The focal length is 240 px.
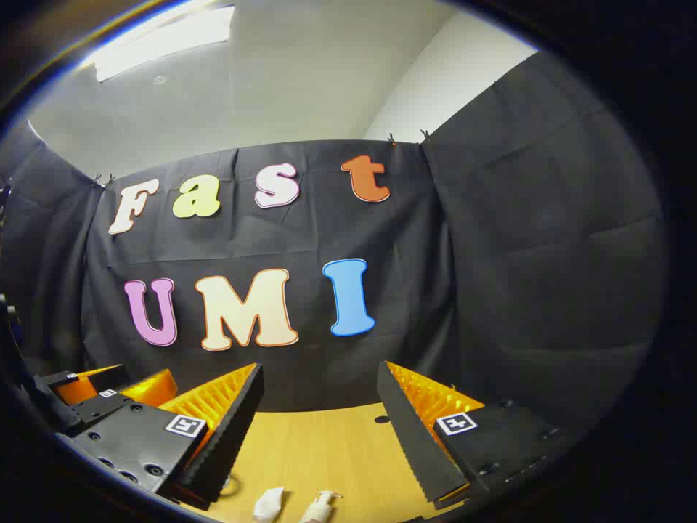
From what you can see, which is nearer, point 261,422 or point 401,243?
point 261,422

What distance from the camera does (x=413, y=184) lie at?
3.493 feet

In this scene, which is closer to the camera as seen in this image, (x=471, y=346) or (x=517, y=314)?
(x=517, y=314)

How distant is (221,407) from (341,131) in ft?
9.804

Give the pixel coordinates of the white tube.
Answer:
[268,503]

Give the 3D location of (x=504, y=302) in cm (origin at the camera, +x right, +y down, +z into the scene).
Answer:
(57.6, 16.0, 70.6)

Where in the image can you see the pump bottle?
(317, 508)

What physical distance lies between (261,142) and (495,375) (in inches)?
127.70

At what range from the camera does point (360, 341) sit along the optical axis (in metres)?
0.814

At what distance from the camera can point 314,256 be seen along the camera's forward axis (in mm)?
860

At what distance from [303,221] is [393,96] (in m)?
1.853

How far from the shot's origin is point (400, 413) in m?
0.097

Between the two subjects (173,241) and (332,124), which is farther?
(332,124)

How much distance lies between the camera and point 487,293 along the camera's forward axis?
780 mm

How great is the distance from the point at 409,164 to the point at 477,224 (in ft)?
1.733

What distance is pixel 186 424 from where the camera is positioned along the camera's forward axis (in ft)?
0.167

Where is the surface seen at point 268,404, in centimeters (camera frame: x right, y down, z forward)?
(-28.6, 62.0, 70.0)

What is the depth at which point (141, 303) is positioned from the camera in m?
0.656

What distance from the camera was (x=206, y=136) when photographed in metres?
2.067
